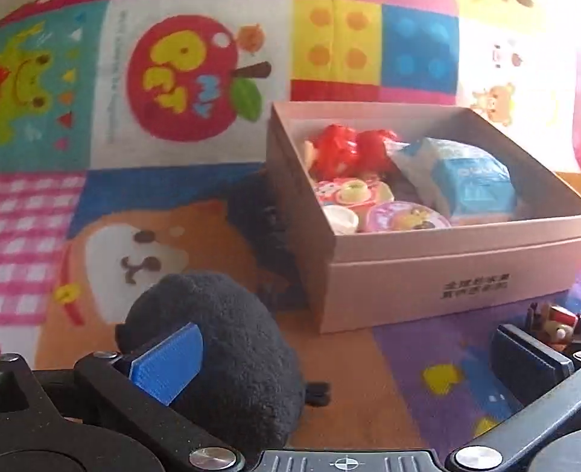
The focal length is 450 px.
If you measured straight from the surface at x=190, y=39 to the surface at x=500, y=85 with a ruler, what would you get?
approx. 37.0 centimetres
Compute the depth of the surface at x=142, y=21 in camera coordinates.
approx. 40.9 centimetres
How far does the surface at x=500, y=85 lie from the point of view of this shot?
approx. 49.3 centimetres
Does the camera see the surface at x=265, y=1 from a shorter distance than the surface at x=2, y=273?
no
How far away from the viewer does the surface at x=190, y=39 sit?
approx. 41.8 centimetres
How much extra distance from the camera does the surface at x=434, y=3 have compared with the surface at x=15, y=120?
approx. 8.2 centimetres
Measure the straight-line distance from the surface at x=434, y=3 to the surface at x=15, y=120.
approx. 47.9 centimetres
